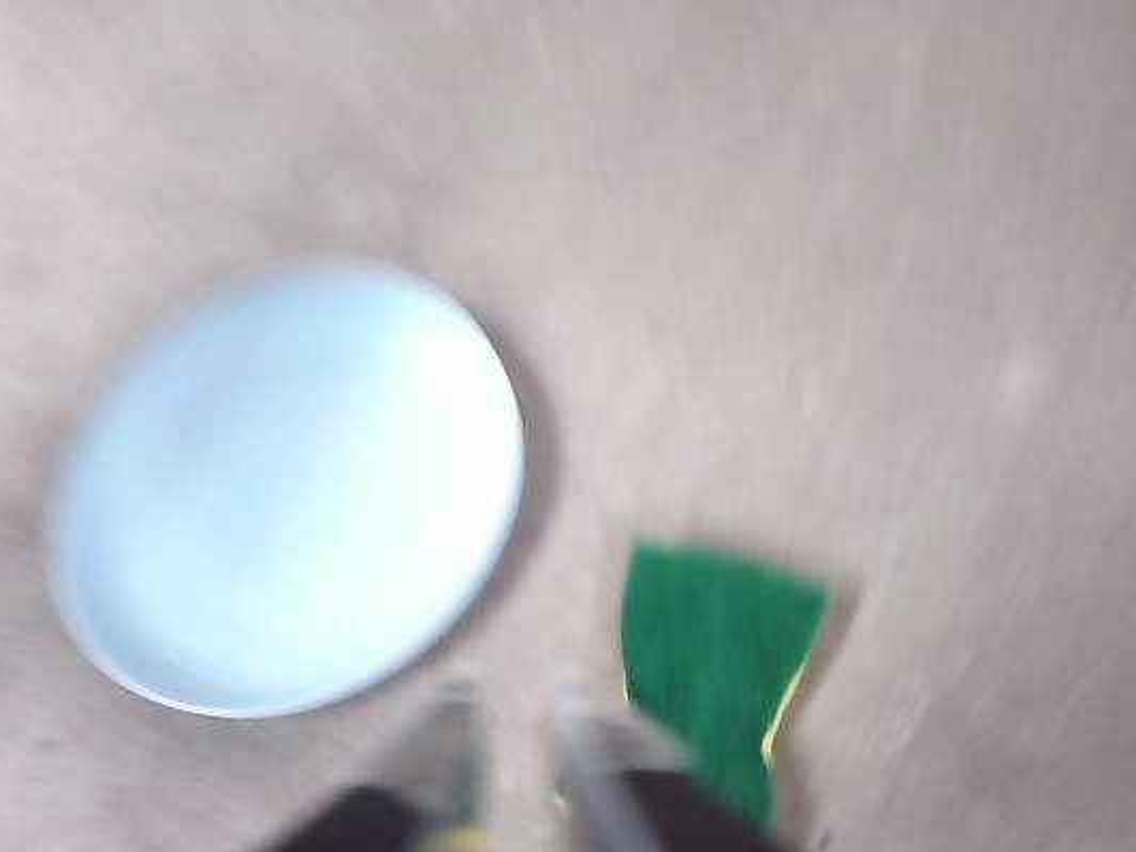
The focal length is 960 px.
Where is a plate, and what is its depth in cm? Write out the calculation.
Position in the image: (293, 481)
Opposite edges: (71, 636), (498, 360)
Apparent size = √((498 - 71)² + (636 - 360)²) = 508 px
Real size ≈ 20.1 cm
Distance from the camera = focal length × real size / apparent size = 960 × 20.1 / 508 = 38.0 cm
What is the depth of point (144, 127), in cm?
55.2
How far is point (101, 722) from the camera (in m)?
0.390
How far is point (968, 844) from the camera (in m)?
0.301
